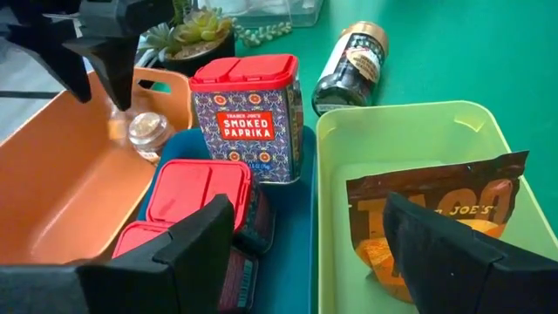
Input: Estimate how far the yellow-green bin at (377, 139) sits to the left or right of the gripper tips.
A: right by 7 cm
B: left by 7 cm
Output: A
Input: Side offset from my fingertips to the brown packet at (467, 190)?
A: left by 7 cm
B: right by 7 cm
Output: B
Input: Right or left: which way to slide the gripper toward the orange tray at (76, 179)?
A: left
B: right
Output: A
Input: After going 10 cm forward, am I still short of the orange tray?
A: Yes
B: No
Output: A
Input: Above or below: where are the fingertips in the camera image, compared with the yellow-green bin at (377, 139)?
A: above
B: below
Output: B
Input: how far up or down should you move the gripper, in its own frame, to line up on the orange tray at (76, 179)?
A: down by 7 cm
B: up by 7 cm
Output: A
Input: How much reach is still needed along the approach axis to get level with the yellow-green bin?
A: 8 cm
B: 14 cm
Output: B
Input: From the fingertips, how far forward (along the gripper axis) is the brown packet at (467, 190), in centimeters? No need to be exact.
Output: 2 cm
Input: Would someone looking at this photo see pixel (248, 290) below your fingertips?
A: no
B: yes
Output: B
